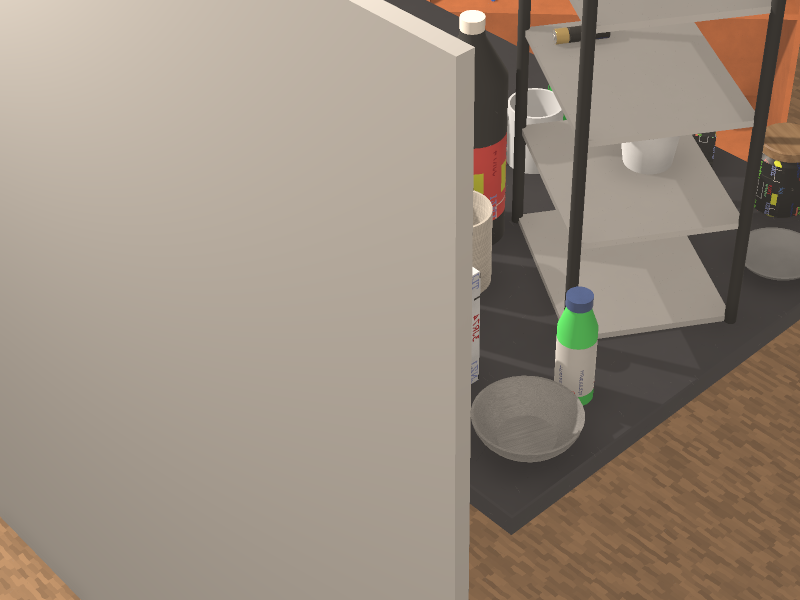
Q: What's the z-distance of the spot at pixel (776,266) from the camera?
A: It's roughly 1.90 m from the lens.
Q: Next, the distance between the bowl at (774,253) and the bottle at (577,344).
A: It's about 0.40 m.
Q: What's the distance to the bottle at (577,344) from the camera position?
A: Close to 1.66 m.
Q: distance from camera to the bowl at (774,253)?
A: Maybe 1.92 m.
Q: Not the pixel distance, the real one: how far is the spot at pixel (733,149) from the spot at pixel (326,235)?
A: It comes to 1.80 m.
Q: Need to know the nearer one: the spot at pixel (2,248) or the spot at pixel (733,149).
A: The spot at pixel (2,248) is closest.
